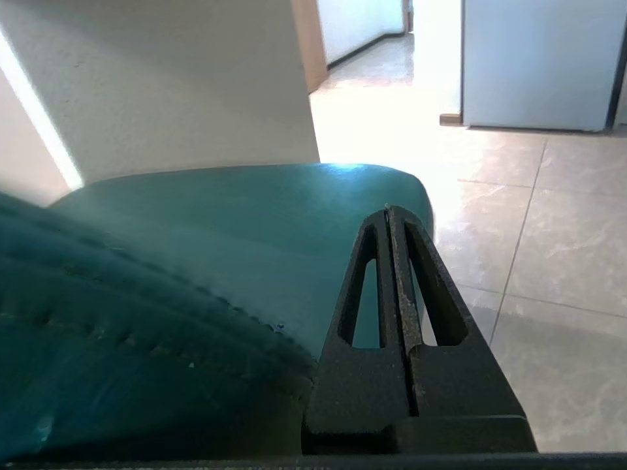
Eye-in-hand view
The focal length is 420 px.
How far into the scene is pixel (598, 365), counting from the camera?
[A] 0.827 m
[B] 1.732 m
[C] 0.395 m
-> A
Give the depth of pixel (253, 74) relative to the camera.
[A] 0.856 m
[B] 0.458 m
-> A
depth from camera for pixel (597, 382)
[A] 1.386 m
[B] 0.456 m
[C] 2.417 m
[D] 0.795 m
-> D
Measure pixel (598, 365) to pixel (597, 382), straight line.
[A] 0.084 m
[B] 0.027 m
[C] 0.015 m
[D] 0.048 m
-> D
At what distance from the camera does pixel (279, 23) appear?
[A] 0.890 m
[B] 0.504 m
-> A
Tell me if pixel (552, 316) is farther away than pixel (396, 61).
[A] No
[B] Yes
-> A
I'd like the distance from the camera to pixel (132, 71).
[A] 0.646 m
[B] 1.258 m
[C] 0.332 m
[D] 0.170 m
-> A
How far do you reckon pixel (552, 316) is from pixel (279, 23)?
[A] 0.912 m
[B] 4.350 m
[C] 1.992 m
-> A
